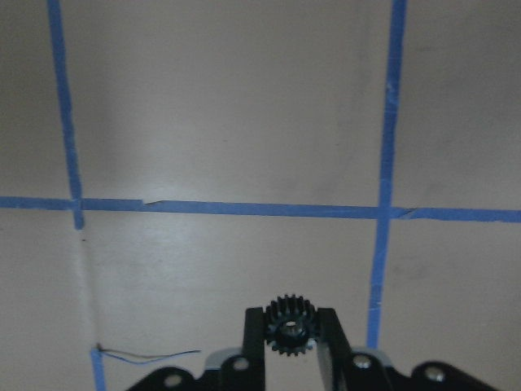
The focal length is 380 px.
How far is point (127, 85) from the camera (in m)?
0.28
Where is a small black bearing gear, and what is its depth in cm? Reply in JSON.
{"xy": [291, 325], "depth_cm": 14.4}
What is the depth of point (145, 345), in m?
0.34
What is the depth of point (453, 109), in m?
0.27
